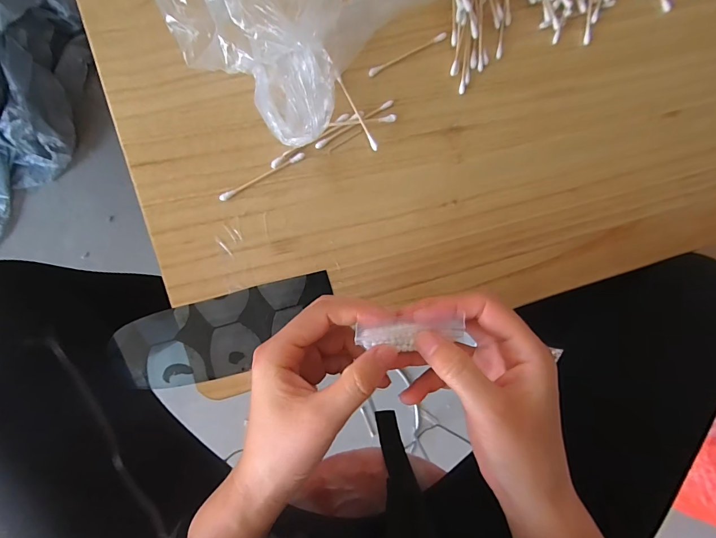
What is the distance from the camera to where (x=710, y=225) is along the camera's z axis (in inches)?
13.17

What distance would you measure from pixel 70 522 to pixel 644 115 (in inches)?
22.30

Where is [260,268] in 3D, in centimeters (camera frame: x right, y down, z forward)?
(-7.7, -0.1, 28.3)

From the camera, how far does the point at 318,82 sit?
0.622 feet

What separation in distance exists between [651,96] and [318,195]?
310 millimetres

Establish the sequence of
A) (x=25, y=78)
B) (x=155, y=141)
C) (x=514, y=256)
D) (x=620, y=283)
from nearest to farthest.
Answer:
(x=155, y=141)
(x=514, y=256)
(x=620, y=283)
(x=25, y=78)

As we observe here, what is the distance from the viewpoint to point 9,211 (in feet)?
2.411

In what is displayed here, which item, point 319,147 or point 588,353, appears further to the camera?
point 588,353

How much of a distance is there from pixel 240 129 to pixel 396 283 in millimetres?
173

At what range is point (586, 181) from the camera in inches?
12.42

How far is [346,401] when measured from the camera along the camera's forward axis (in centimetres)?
19.4

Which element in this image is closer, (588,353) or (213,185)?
(213,185)

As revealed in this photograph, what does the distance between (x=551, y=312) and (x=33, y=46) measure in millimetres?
962

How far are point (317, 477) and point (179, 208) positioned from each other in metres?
0.304

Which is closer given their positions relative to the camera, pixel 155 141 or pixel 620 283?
pixel 155 141

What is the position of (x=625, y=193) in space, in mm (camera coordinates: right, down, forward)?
(237, -67, 319)

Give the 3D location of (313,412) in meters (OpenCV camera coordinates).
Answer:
(-0.024, 0.078, 0.196)

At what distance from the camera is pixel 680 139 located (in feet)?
1.060

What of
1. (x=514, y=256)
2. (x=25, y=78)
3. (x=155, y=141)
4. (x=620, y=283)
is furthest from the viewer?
(x=25, y=78)

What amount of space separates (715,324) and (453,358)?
28.0 centimetres

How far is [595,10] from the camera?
30.4cm

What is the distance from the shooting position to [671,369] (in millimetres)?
333

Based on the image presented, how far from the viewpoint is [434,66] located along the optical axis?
294 millimetres
